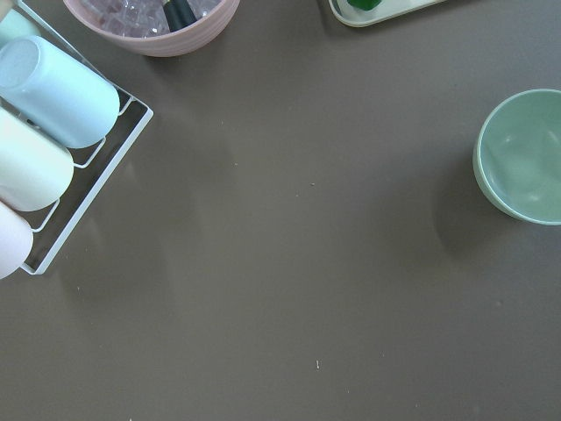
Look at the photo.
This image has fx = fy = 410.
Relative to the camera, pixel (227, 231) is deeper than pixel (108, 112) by 7 cm.
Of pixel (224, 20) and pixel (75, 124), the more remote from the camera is pixel (224, 20).
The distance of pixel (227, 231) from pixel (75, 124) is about 18 cm.
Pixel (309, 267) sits 44 cm from the camera.
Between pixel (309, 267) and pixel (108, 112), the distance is 25 cm.
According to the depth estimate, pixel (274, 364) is 43 cm from the camera.
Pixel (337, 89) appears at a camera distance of 47 cm.
